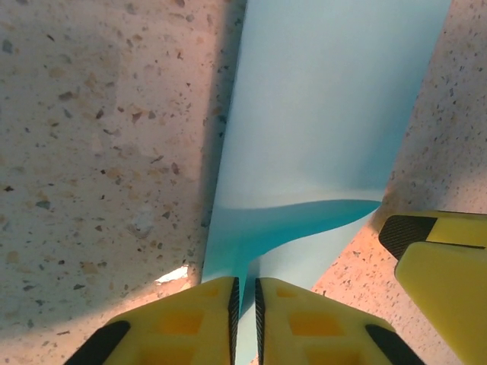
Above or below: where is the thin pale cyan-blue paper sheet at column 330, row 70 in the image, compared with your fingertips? above
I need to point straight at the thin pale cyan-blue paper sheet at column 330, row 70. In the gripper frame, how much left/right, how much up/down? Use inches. right by 1.2 inches, then up by 2.4 inches
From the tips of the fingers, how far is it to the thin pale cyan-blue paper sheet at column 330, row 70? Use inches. 3.2 inches
